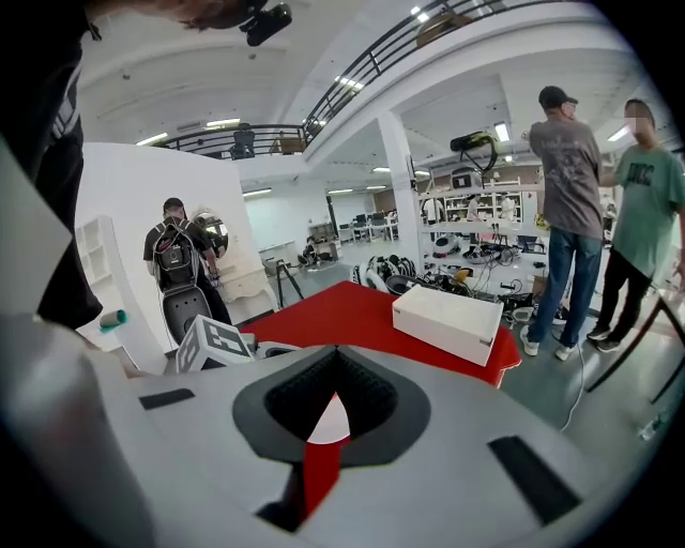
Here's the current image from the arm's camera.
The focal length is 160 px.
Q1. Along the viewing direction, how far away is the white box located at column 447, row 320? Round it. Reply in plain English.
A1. The distance between the lens and the white box located at column 447, row 320 is 30 centimetres.

